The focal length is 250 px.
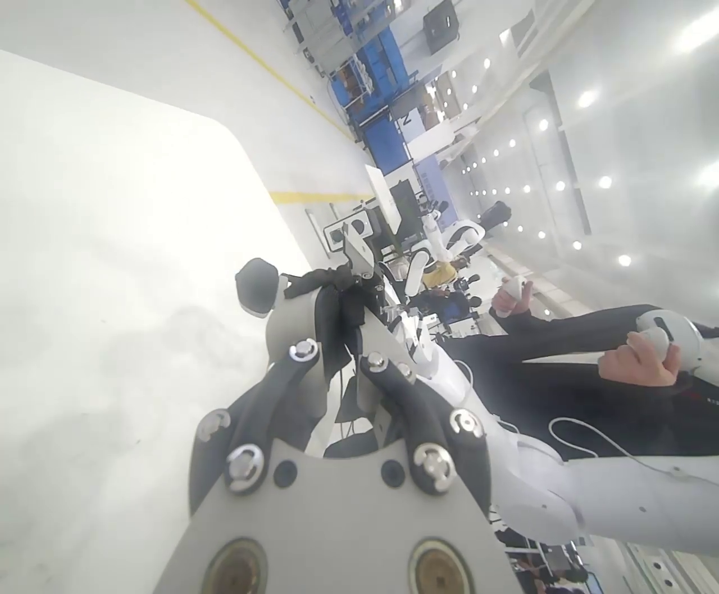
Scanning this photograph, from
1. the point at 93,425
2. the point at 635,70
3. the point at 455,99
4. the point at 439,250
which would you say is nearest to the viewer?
the point at 93,425

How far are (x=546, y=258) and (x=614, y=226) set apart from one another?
55.98 inches

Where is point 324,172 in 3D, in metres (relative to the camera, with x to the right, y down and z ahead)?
(-0.256, -1.504, 3.072)

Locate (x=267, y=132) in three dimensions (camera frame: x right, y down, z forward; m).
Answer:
(-0.667, -1.377, 2.125)

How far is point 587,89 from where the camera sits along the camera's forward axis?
4.188 metres

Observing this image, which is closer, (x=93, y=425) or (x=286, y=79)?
(x=93, y=425)

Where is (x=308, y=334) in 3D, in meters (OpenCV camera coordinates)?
(-0.016, 0.017, 0.109)

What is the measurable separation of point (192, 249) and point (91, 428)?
8.58 inches

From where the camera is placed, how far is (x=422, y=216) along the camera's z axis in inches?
84.20

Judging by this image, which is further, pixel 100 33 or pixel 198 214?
pixel 100 33

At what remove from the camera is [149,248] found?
288 mm

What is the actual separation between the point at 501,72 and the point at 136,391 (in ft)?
24.502

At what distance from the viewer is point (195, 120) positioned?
42.4 cm

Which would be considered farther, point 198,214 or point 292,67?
point 292,67

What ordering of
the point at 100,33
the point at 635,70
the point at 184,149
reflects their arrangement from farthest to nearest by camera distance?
the point at 635,70
the point at 100,33
the point at 184,149

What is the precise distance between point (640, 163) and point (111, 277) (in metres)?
6.301

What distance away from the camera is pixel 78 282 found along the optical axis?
0.734ft

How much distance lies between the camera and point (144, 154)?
323mm

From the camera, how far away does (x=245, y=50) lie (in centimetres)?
227.0

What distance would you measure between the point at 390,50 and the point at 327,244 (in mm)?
4613

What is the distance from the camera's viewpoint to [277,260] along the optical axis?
19.66 inches

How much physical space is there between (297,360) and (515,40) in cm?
737.3

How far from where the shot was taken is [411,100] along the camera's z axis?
506.8 centimetres
